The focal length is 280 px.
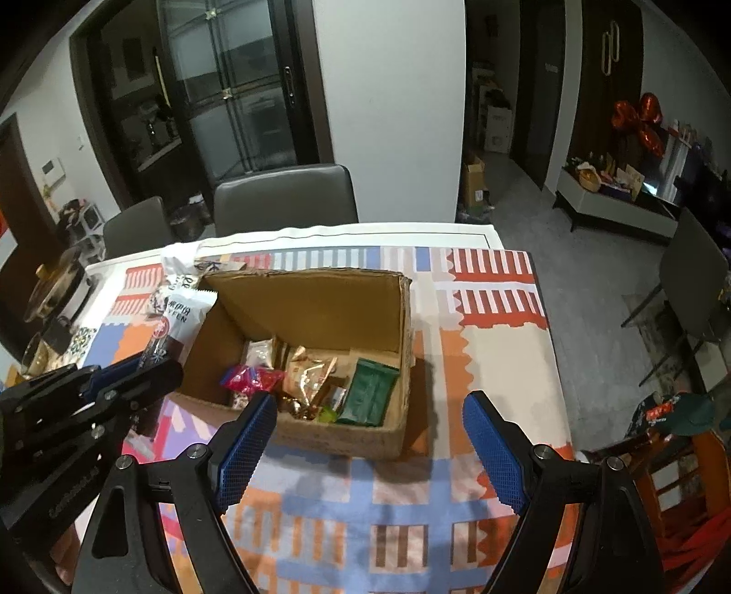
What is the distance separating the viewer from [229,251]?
0.56 meters

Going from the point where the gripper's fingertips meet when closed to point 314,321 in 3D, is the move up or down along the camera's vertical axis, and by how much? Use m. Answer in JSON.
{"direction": "up", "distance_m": 0.029}

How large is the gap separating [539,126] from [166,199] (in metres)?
3.46

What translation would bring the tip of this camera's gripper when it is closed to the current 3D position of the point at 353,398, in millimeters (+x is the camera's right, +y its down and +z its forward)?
(-21, 63, 196)

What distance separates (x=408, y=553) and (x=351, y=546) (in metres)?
0.06

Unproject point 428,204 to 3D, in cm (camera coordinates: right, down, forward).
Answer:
(30.2, -56.7, 135.0)

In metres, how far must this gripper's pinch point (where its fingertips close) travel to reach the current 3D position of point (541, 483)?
0.09

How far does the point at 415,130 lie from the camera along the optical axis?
1.04 meters

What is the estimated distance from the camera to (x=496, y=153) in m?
2.77

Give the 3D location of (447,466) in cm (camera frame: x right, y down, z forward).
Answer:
(8.8, 17.3, 28.1)

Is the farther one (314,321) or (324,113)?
(324,113)

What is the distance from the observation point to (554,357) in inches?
14.20

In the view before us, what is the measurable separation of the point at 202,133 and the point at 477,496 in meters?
1.80

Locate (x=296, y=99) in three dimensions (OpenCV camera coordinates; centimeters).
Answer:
(-33.9, -100.0, 99.4)

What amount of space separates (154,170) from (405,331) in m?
2.41

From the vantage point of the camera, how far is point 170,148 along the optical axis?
5.347 ft

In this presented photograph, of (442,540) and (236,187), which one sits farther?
(236,187)

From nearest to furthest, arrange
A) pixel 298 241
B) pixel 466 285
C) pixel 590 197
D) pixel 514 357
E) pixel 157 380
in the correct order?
pixel 157 380, pixel 514 357, pixel 466 285, pixel 298 241, pixel 590 197

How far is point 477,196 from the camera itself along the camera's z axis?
4.281ft

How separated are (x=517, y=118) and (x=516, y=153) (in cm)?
44.0

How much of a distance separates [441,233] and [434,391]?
0.34m

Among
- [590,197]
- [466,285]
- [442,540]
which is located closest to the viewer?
[442,540]

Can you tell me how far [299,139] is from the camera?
1.16 m

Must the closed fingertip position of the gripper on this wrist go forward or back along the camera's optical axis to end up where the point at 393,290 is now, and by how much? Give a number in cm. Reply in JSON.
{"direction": "forward", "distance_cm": 14.7}

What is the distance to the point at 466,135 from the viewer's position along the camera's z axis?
1.07m

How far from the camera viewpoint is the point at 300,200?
0.60 meters

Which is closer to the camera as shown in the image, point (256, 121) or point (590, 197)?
point (256, 121)
